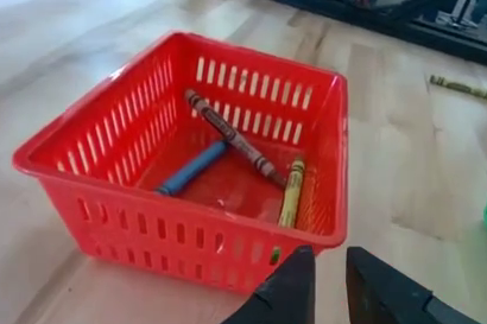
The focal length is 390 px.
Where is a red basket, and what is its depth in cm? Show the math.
Location: (202, 237)
Edge pixels: (51, 122), (346, 196)
Span in the image = √((346 − 51)² + (196 − 122)²) = 304 px
Actual span ≈ 11.3 cm
Depth = focal length × actual span ÷ span in the image = 390 × 11.3 ÷ 304 = 14.5 cm
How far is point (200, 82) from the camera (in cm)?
24.5
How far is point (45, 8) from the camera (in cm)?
35.1
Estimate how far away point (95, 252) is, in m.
0.158
